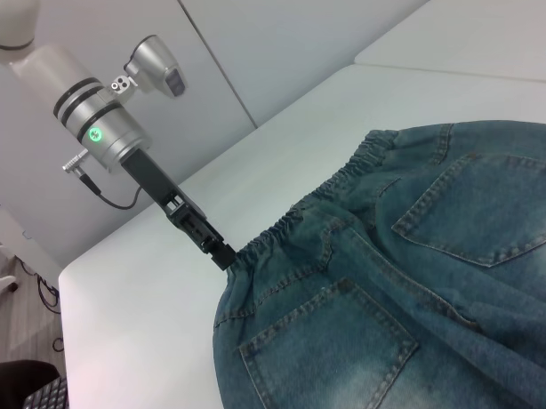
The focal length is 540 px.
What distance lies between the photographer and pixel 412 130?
2.060 feet

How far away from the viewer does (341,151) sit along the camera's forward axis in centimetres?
73.5

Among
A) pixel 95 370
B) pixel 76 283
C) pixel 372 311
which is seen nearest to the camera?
pixel 372 311

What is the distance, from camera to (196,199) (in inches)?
34.28

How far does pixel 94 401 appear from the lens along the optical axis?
1.868 feet

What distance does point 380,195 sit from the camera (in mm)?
564

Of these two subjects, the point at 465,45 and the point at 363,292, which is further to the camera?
the point at 465,45

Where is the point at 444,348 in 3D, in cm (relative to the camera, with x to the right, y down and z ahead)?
(11.9, 10.0, 37.5)

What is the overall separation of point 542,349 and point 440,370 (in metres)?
0.067

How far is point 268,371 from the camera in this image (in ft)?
1.484

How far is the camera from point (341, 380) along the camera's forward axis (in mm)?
406

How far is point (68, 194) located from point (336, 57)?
549 millimetres

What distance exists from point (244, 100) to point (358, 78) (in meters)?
0.210

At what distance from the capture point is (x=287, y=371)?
441 mm

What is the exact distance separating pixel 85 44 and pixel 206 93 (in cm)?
21.1

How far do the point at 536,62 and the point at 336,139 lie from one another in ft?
0.886

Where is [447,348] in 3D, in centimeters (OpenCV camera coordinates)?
(12.1, 10.0, 37.4)

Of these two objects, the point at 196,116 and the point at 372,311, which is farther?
the point at 196,116

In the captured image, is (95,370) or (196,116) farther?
(196,116)

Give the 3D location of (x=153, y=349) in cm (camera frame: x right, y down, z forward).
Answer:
(-12.9, 15.7, 58.7)

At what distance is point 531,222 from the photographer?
0.427 m

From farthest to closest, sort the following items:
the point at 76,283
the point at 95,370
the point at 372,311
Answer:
the point at 76,283
the point at 95,370
the point at 372,311

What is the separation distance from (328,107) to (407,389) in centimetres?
60.2
